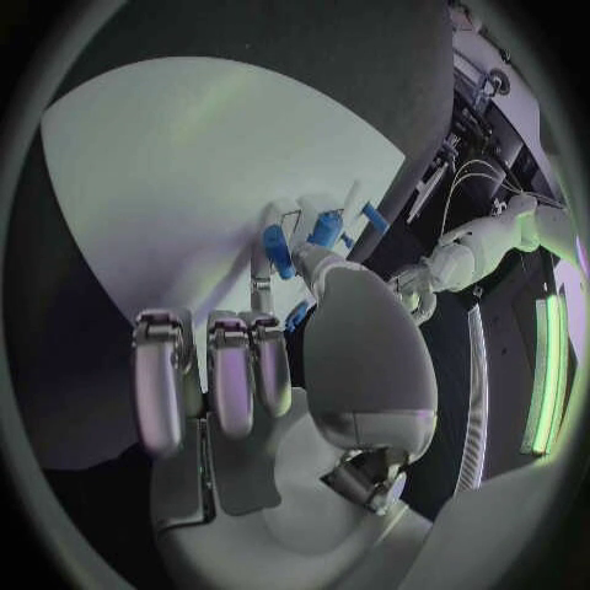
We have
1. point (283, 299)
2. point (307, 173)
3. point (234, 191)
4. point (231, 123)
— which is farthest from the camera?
point (283, 299)

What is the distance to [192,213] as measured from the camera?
0.243 ft

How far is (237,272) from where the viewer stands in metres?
0.14

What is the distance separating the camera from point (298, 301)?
1.061 feet

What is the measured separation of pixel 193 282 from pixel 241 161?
2.82 inches

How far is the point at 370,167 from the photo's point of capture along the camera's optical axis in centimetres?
16.2

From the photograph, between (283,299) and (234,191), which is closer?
(234,191)

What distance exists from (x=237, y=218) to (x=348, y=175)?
119 mm

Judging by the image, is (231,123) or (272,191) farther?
(272,191)

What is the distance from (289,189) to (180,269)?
0.286 feet

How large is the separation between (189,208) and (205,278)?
4.9cm

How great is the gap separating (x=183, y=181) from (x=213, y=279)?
0.07 meters

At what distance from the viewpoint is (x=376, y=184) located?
207 mm

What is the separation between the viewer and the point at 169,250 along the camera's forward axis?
0.249 feet

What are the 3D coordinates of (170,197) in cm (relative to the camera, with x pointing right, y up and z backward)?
(-5.6, 3.6, -6.0)

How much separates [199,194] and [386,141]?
207 mm

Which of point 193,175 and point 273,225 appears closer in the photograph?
point 193,175

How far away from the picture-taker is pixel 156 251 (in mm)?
70

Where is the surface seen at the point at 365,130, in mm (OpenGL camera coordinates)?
(69, 120, -114)

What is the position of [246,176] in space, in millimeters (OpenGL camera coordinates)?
(-25, 54, -83)

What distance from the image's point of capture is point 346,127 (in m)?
0.10

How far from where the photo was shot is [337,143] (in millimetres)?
107

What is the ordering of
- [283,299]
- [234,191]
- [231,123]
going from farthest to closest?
[283,299]
[234,191]
[231,123]
